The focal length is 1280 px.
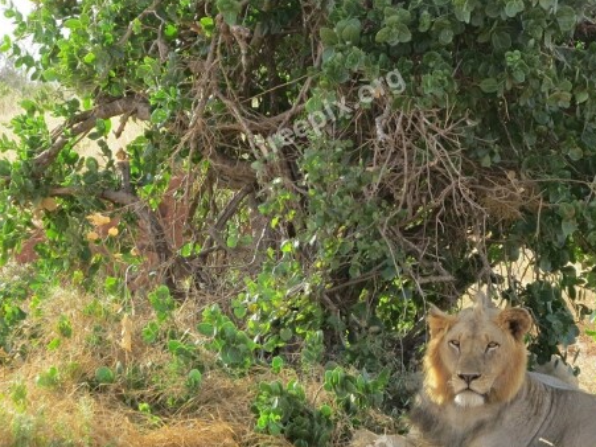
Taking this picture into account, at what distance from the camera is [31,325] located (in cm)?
814

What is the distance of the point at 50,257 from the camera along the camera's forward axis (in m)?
9.10

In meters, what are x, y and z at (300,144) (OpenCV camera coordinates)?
(0.02, -0.51, 8.29)

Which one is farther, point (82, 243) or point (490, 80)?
point (82, 243)

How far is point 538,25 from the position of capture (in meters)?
7.16

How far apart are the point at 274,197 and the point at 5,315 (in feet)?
6.17

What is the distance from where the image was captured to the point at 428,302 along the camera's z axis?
327 inches

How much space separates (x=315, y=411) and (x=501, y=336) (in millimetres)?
1140

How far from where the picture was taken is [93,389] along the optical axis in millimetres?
7421

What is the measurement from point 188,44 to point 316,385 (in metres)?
2.59

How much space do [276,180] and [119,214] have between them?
163cm

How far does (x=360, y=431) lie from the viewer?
23.9ft

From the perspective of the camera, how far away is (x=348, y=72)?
7.47m

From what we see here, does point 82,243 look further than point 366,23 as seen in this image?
Yes

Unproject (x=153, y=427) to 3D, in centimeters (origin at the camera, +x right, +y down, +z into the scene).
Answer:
(-79, 112, 714)

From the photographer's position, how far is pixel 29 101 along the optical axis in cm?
891

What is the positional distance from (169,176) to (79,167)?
2.25 ft

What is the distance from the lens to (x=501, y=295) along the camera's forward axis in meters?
8.44

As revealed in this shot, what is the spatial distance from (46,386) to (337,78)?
2388 mm

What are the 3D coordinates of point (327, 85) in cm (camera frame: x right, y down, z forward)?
(17, -81, 753)

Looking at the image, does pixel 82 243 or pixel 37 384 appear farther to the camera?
pixel 82 243
